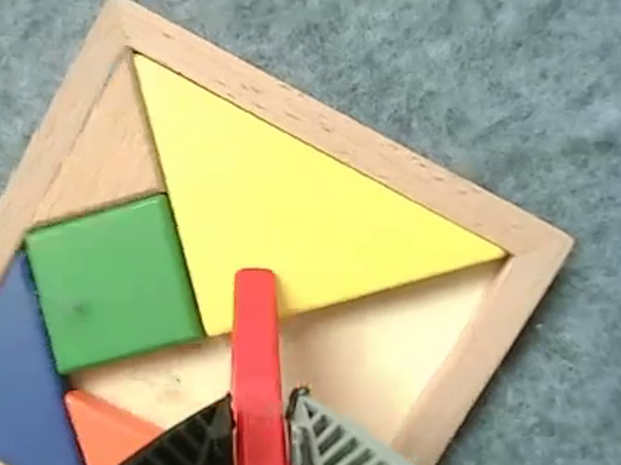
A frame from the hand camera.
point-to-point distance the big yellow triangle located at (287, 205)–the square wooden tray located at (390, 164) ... 2.4 centimetres
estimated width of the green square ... 3.6 centimetres
